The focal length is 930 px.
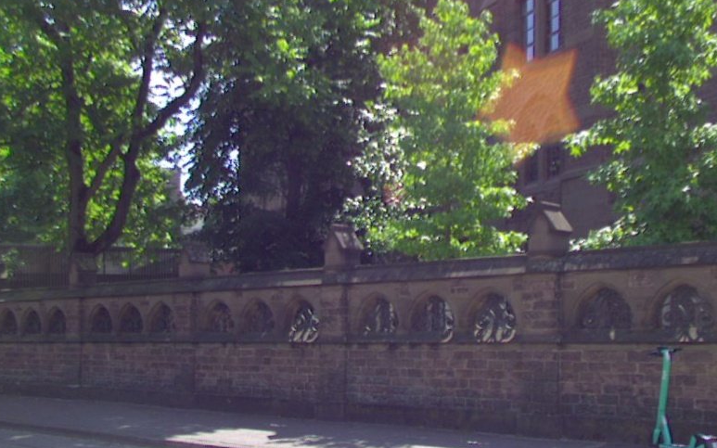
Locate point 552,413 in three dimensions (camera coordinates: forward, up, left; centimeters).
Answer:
(1116, -225, -237)

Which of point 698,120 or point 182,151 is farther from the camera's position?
point 182,151

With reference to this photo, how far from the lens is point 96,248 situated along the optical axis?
21.7 meters

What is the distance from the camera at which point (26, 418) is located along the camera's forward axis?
15955 mm

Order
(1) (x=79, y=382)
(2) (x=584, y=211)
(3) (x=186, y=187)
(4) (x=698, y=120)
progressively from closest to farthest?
(4) (x=698, y=120)
(1) (x=79, y=382)
(3) (x=186, y=187)
(2) (x=584, y=211)

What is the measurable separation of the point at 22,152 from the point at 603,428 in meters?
13.0

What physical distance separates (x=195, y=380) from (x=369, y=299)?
13.3ft

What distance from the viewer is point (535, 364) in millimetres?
11422

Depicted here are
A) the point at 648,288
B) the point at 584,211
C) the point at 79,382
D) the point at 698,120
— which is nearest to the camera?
the point at 648,288

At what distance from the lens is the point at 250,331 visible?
1520 centimetres

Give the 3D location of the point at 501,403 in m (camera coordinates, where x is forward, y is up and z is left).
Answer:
(11.76, -2.25, -1.84)

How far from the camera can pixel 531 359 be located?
11.4 m

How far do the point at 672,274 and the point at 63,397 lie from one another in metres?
12.4

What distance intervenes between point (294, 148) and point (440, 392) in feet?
50.6

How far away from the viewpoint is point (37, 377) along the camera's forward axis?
749 inches

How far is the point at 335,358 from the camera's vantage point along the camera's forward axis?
44.7ft

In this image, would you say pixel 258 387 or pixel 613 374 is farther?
pixel 258 387

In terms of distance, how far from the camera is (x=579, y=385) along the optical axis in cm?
1105

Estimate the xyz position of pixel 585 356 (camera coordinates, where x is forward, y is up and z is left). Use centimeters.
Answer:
(1106, -156, -273)

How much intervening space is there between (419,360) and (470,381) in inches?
34.6

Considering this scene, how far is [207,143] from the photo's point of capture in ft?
81.7

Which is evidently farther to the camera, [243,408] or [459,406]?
[243,408]

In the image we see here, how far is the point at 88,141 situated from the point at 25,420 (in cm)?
649
